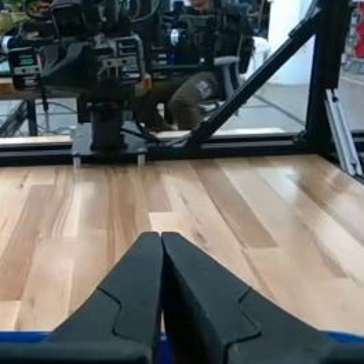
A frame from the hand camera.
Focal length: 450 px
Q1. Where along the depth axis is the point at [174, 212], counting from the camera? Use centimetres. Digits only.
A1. 57.4

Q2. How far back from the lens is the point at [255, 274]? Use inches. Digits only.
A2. 17.8

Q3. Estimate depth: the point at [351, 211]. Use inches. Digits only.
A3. 23.3

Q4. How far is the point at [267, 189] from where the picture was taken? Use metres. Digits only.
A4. 0.656

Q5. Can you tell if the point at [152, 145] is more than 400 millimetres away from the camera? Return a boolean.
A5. True

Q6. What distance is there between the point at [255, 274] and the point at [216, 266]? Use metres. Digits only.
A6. 0.378

